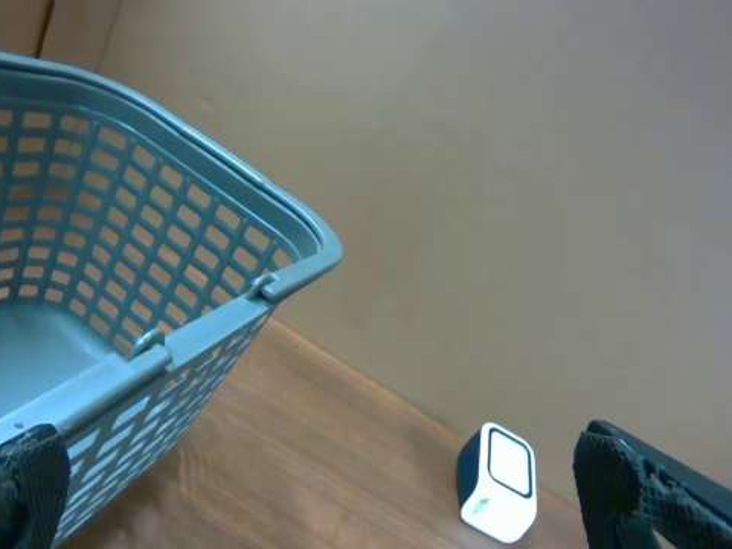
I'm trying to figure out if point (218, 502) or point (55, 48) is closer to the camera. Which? It looks like point (218, 502) is nearer.
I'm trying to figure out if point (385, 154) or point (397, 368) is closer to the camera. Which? Point (385, 154), it seems.
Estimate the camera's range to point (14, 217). Somewhere near 0.440 m.
